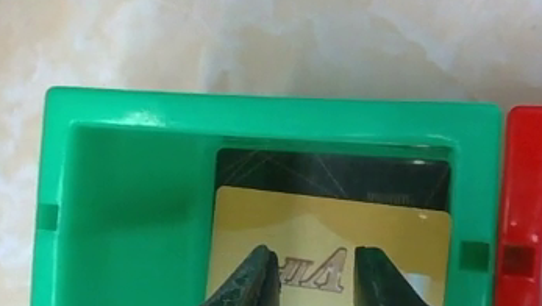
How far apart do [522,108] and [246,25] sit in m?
0.132

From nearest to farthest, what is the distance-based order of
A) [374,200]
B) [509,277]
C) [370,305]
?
[370,305] → [509,277] → [374,200]

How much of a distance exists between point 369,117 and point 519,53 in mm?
90

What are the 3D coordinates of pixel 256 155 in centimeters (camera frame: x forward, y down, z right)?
(24.5, 0.1, -0.4)

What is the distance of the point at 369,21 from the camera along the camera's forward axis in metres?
0.240

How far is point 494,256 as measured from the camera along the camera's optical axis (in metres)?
0.146

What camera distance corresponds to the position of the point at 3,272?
0.931ft

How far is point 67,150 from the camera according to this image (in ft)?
0.604

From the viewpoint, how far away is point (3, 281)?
0.930 feet

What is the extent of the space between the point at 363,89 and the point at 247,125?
8.1 centimetres

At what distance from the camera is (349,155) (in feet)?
0.764

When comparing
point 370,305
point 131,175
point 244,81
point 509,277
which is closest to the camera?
point 370,305

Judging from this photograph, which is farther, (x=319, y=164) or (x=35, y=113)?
(x=35, y=113)

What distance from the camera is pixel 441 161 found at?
0.222 meters

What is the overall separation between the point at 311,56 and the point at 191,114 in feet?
0.274

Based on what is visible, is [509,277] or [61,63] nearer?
[509,277]

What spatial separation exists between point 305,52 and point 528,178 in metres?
0.119

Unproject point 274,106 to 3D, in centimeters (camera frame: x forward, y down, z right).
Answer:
(16.7, -1.1, 0.1)

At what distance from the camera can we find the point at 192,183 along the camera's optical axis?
0.244m

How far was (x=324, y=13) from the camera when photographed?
245 mm

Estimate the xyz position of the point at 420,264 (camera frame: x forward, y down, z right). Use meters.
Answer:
(0.223, 0.038, 0.051)

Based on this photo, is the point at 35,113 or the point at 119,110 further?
the point at 35,113

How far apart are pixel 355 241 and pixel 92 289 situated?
87mm
